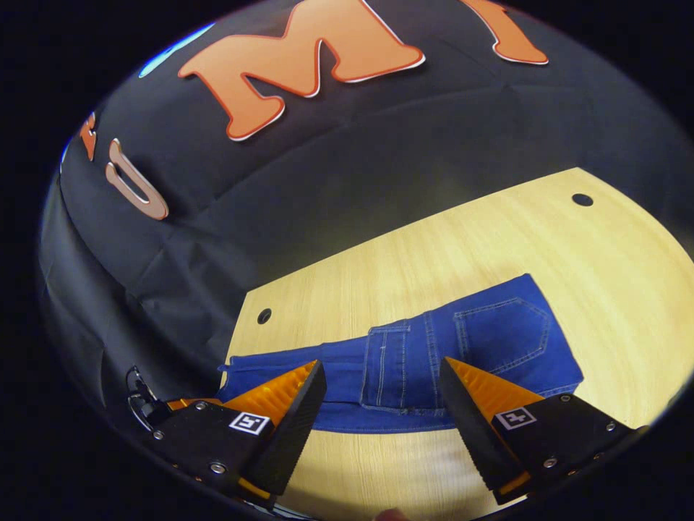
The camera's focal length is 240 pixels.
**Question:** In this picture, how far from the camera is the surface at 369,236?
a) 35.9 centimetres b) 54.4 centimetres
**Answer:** b

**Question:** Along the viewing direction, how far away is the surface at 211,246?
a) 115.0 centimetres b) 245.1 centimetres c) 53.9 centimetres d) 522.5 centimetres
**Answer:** c

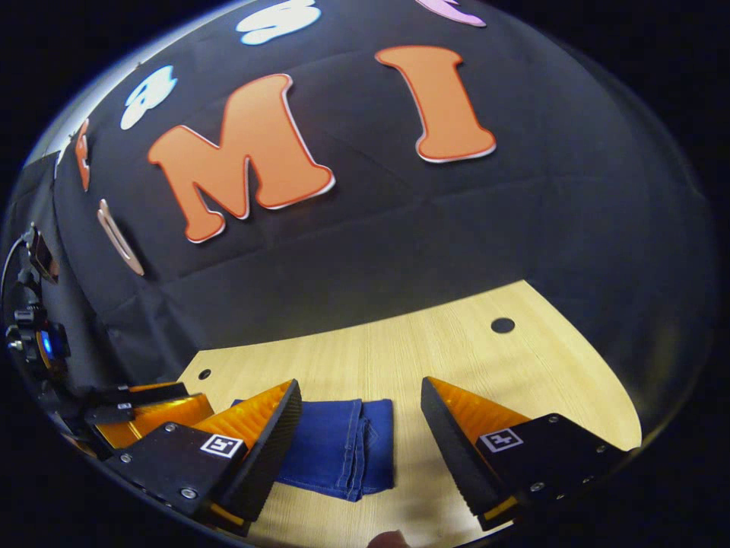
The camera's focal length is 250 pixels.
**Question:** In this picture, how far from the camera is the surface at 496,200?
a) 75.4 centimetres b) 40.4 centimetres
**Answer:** b

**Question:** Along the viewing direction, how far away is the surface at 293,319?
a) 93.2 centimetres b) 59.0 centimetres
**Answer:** b

